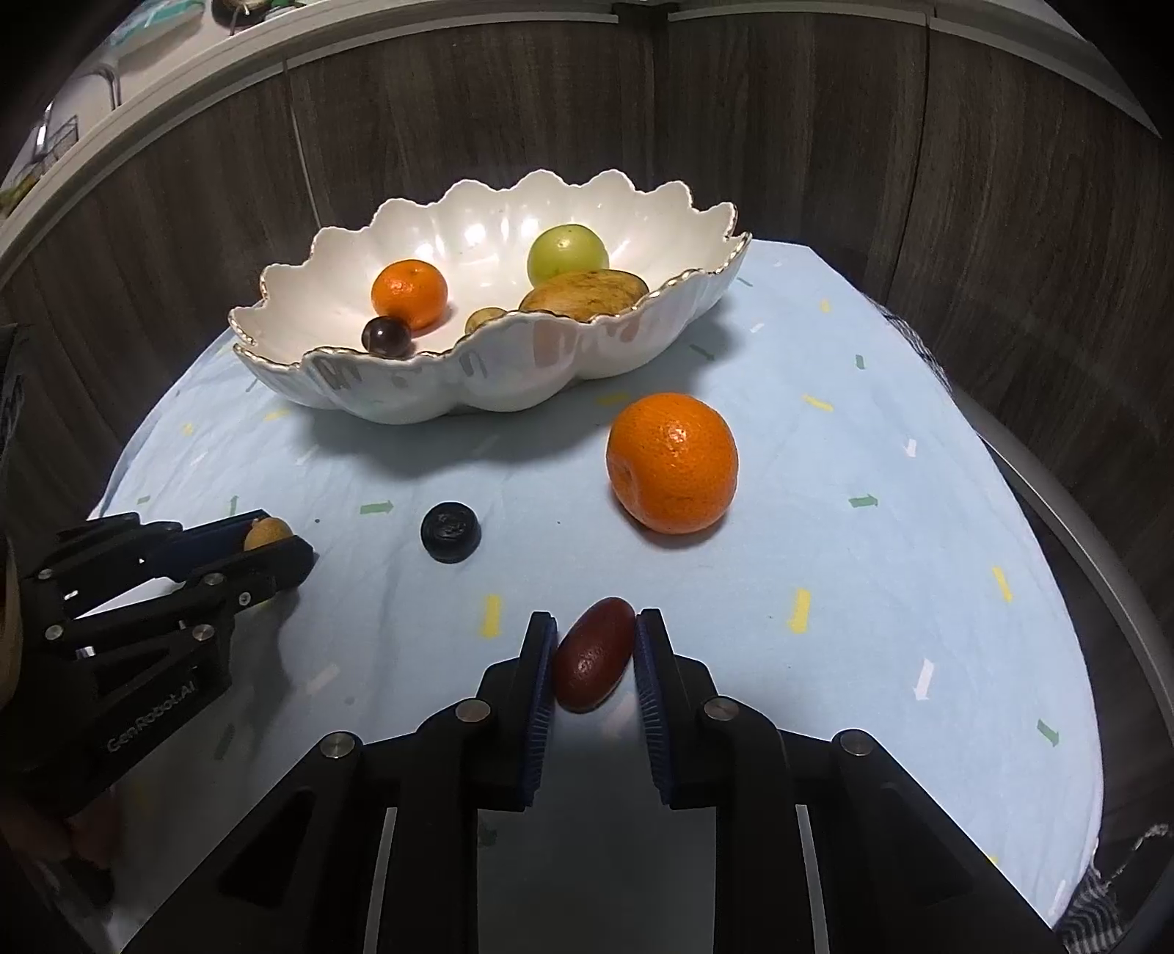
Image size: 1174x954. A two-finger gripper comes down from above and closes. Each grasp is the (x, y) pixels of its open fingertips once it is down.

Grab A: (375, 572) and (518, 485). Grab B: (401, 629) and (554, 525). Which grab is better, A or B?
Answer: A

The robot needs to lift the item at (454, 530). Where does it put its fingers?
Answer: [[399, 562], [504, 508]]

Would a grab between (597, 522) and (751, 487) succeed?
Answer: Yes

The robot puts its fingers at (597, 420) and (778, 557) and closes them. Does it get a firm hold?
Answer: Yes

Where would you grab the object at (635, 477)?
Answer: [[574, 481], [761, 500]]

